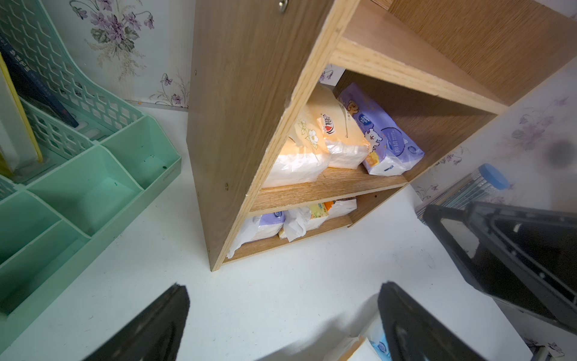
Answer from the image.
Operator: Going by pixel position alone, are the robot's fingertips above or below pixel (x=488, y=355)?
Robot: above
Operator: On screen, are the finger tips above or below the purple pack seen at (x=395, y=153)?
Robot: below
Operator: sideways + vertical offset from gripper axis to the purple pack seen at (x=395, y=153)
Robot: 6.7 inches right, then 0.8 inches down
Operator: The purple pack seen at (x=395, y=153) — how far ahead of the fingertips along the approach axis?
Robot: 9.1 inches
